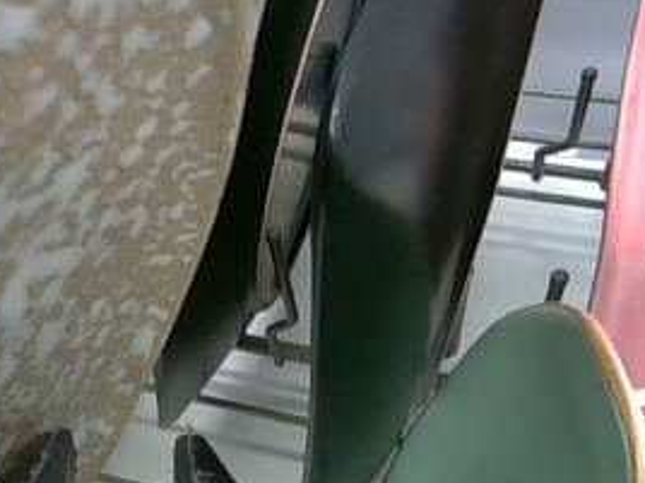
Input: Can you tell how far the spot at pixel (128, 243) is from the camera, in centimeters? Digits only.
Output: 13.4
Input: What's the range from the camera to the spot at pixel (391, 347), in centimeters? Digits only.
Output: 20.6
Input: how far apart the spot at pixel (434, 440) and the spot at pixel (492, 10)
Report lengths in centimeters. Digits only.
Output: 11.2
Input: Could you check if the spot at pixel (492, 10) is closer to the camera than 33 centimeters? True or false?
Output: True
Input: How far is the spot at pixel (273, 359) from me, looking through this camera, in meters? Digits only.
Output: 0.351
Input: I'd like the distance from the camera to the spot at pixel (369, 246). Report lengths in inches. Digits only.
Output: 6.9
